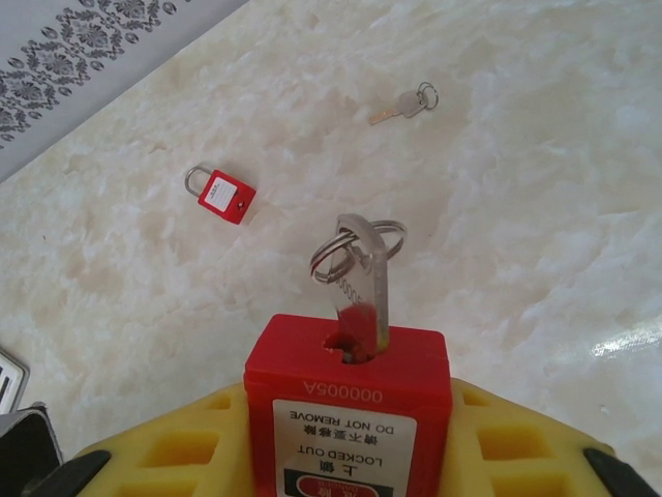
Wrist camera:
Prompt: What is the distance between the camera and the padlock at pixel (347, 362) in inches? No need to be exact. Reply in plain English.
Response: The padlock at pixel (347, 362) is at a depth of 3 in.

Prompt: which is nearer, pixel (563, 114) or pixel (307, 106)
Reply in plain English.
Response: Of pixel (307, 106) and pixel (563, 114), the one nearer the lens is pixel (563, 114).

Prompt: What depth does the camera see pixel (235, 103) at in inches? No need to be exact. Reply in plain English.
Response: Seen from the camera, pixel (235, 103) lies at a depth of 17 in.

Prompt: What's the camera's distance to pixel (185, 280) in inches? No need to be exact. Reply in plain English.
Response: Measured from the camera, pixel (185, 280) is 16 in away.

